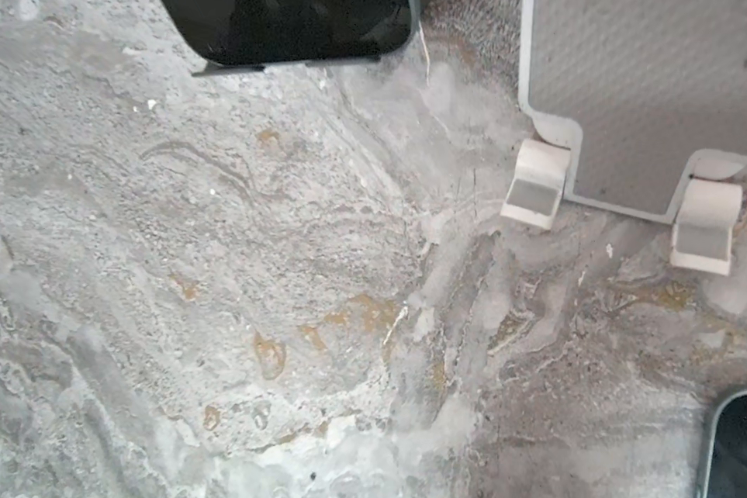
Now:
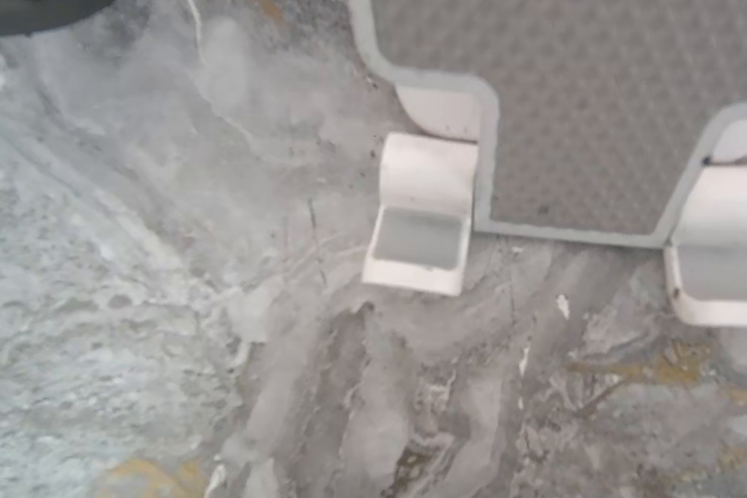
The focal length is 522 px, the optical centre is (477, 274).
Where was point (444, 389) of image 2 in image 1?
[533, 287]
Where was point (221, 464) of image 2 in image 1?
[406, 306]
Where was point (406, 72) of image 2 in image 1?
[539, 114]
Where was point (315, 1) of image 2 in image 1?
[493, 58]
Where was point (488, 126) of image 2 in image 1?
[577, 143]
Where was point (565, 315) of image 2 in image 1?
[610, 256]
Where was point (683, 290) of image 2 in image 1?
[675, 247]
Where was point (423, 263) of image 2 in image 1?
[533, 210]
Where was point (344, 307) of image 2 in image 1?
[484, 231]
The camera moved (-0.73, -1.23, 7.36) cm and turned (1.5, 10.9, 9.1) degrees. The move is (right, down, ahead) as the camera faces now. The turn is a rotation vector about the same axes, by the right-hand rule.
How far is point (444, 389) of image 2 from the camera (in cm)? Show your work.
In image 1: (533, 287)
Lens distortion: small
With the camera's turn undone = (533, 287) rotated by (-1.5, -10.9, -9.1) degrees = (436, 299)
Parallax in y = 299 - 389 = -90 px
Pixels from centre = 299 - 274 = 25 px
Depth = (focal length · move down - pixels from centre · move ahead) / parallax = (522 · (-1.23) - 25 · 7.36) / (-90) = (-642.06 - 184) / (-90) = -826.06 / (-90) = 9.2 cm
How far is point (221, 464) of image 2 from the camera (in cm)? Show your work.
In image 1: (406, 306)
Lens distortion: small, but non-square pixels can throw off triangulation
Depth ≈ 9.8 cm
